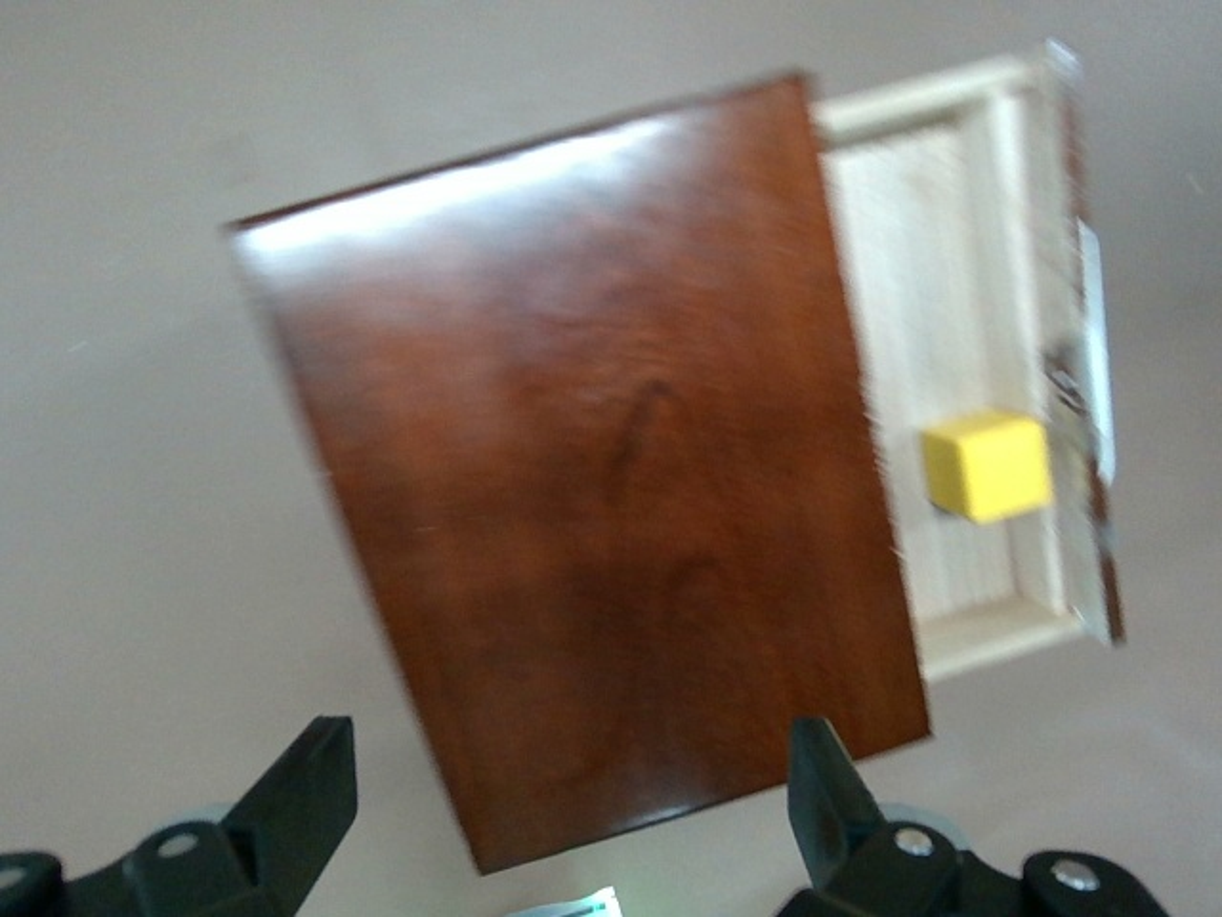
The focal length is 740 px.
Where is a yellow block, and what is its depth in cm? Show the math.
Position in the image: (986, 459)
Opposite edges: (981, 413), (994, 519)
Size in the image = √((994 - 981)² + (519 - 413)²) = 107 px
True size ≈ 6.3 cm
Depth = focal length · true size / size in the image = 740 · 6.3 / 107 = 43.6 cm
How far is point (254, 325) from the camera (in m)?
0.514
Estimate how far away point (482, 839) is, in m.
0.384
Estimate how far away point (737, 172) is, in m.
0.322
